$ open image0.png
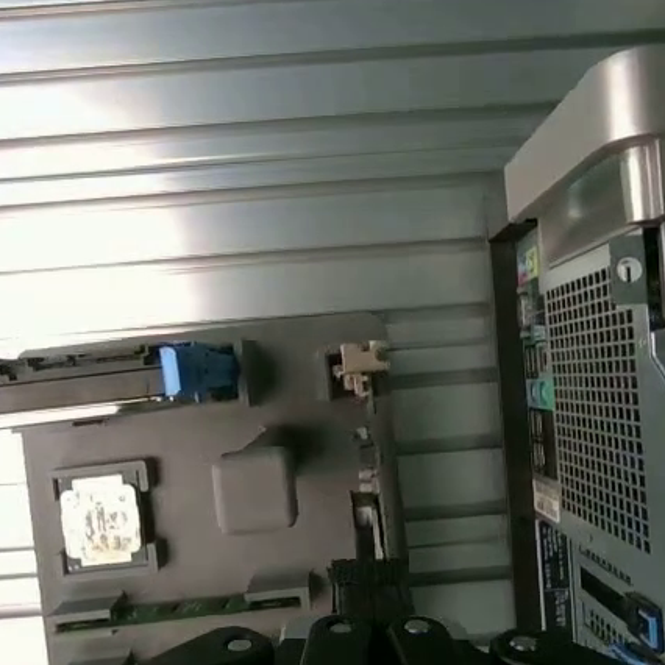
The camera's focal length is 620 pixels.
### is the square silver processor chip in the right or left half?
left

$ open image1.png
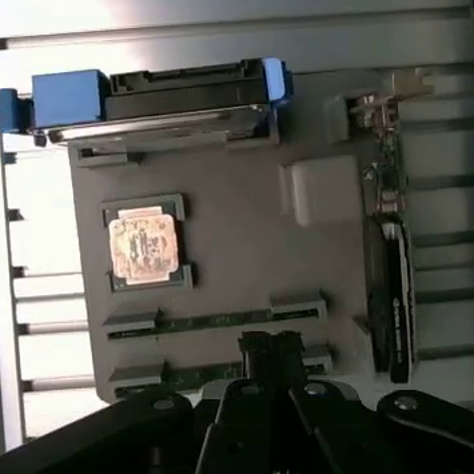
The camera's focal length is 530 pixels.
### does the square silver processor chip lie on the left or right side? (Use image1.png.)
left

